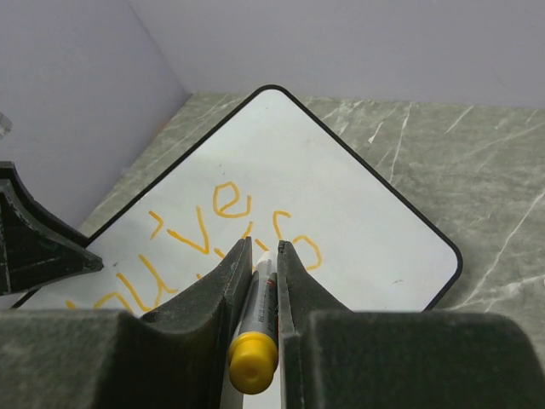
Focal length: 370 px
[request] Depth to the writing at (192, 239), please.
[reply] 387 millimeters
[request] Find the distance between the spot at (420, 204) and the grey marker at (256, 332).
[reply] 441 millimeters
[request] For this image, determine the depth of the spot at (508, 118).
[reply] 503 millimeters
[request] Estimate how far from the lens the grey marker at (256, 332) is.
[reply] 84 millimeters
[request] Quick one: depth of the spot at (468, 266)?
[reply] 408 millimeters
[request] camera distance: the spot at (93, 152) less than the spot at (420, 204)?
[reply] No
